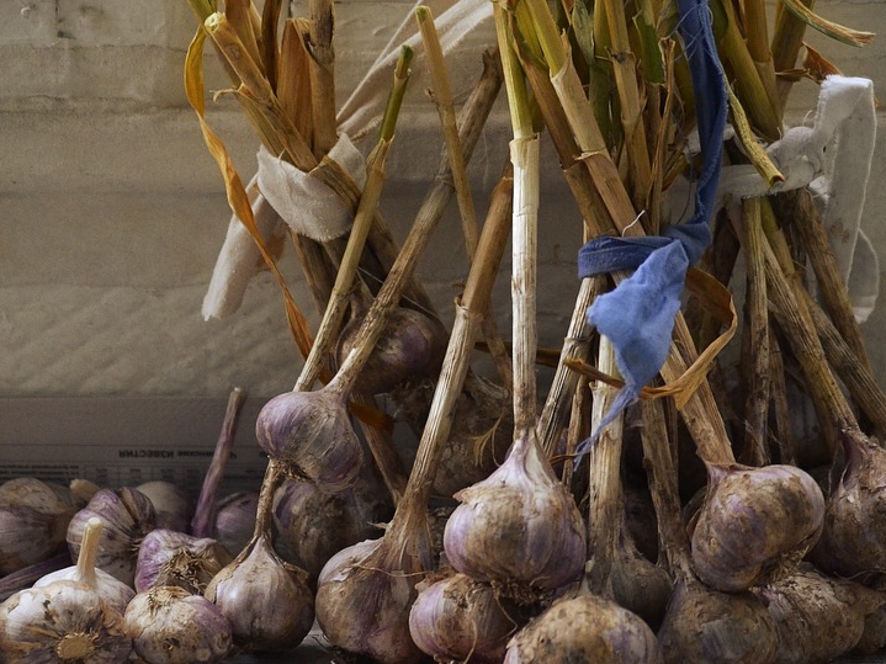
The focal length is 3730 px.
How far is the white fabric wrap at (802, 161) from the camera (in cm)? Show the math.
Endpoints: (859, 77), (859, 324)
True size ≈ 9.6 cm
Apparent size = 324 - 77 = 247 px
Distance = focal length * true size / apparent size = 3730 * 9.6 / 247 = 145.0 cm
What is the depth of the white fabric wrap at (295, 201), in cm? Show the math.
Endpoints: (343, 132), (204, 319)
True size ≈ 9.2 cm
Apparent size = sqrt((343 - 204)^2 + (319 - 132)^2) = 233 px
Distance = focal length * true size / apparent size = 3730 * 9.2 / 233 = 147.3 cm
